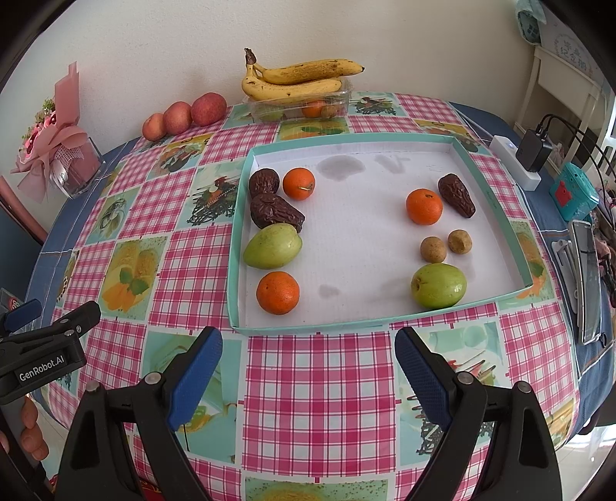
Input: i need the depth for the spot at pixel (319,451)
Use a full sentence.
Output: Seen from the camera, the spot at pixel (319,451) lies at a depth of 14.0 cm.
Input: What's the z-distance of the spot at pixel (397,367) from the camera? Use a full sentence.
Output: From the lens, the spot at pixel (397,367) is about 16.9 cm away.
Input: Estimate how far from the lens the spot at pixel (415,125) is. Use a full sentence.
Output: The z-distance from the camera to the spot at pixel (415,125) is 32.8 cm.
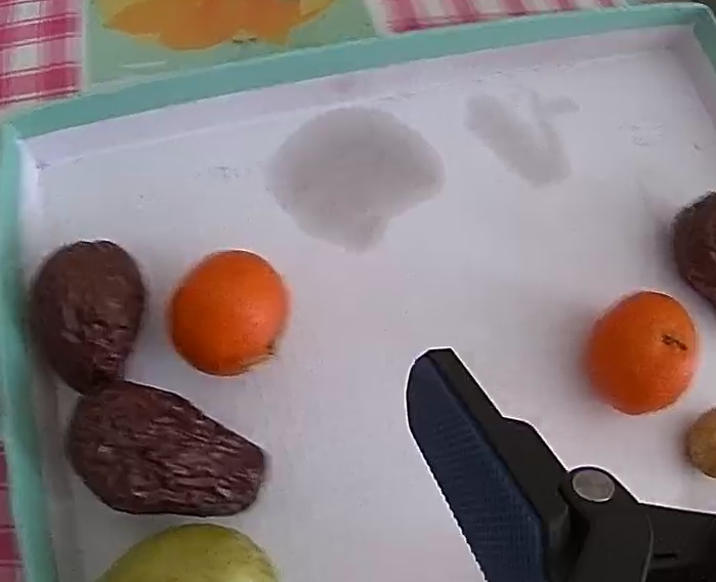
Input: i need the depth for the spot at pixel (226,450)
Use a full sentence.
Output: Seen from the camera, the spot at pixel (226,450) lies at a depth of 16.2 cm.
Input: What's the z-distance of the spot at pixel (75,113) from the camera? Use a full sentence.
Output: From the lens, the spot at pixel (75,113) is about 17.9 cm away.
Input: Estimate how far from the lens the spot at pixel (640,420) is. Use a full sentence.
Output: The z-distance from the camera to the spot at pixel (640,420) is 20.5 cm.
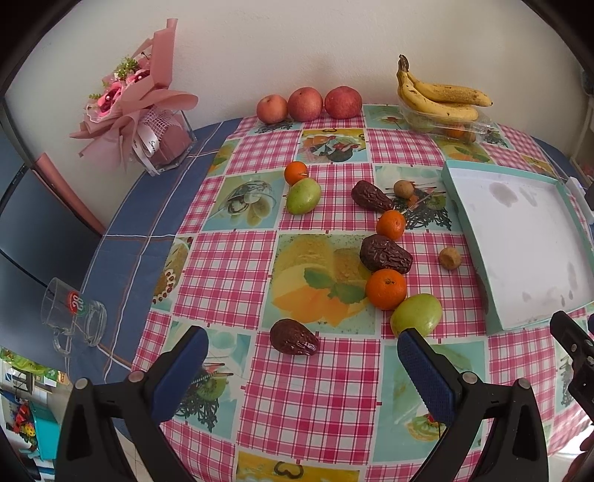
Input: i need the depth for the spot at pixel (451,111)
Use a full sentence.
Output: Seen from the camera, the spot at pixel (451,111) lies at a depth of 26.5 cm.
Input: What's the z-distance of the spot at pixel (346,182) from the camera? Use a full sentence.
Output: From the lens, the spot at pixel (346,182) is about 30.1 cm away.
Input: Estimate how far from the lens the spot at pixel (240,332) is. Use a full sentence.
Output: The z-distance from the camera to the spot at pixel (240,332) is 22.5 cm.
